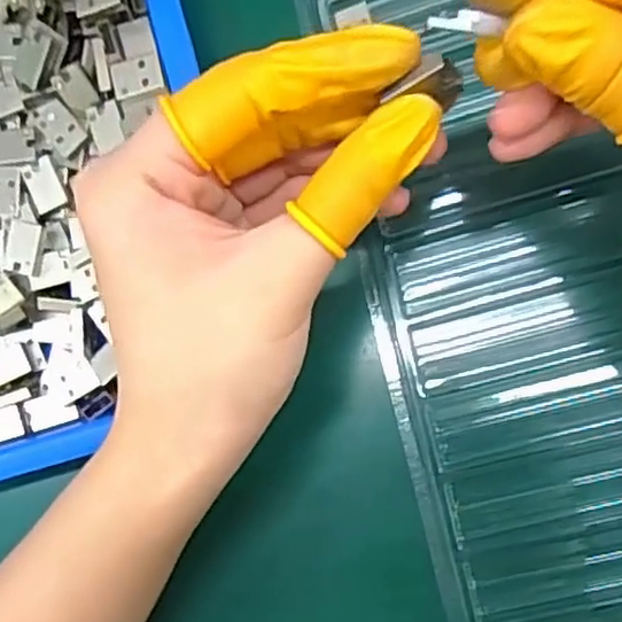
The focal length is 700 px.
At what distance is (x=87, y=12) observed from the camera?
26.1cm

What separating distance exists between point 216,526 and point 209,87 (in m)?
0.165

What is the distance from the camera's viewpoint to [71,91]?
0.268 m

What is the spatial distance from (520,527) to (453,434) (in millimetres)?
43

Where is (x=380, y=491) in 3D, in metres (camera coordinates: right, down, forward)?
(0.026, 0.069, 0.256)

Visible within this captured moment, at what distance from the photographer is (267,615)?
0.256 metres

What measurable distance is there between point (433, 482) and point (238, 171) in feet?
0.410

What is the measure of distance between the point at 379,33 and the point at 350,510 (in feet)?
0.527

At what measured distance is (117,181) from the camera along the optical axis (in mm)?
180

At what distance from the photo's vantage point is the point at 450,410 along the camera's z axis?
248 millimetres

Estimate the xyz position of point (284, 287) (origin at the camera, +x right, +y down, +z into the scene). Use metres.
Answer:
(-0.006, -0.004, 0.180)

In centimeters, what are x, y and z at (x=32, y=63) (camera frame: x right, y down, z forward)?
(-9.6, -8.1, 26.9)

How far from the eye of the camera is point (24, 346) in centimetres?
27.1

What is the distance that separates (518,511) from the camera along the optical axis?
244mm

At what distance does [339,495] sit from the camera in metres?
0.263

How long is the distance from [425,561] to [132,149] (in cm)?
16.7

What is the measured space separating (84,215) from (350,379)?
0.118 meters

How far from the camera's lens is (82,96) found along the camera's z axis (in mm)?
269
